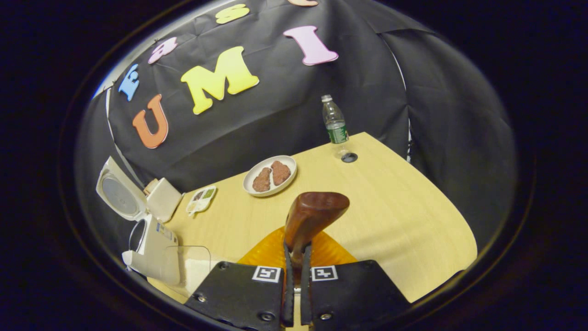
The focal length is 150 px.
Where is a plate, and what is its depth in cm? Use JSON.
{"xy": [270, 177], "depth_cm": 51.2}
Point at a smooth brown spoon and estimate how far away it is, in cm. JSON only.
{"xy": [312, 216], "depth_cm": 7.5}
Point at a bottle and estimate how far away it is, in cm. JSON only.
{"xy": [334, 122], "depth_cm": 38.9}
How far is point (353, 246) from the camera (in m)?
0.215
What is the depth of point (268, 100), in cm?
57.6
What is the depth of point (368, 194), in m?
0.302
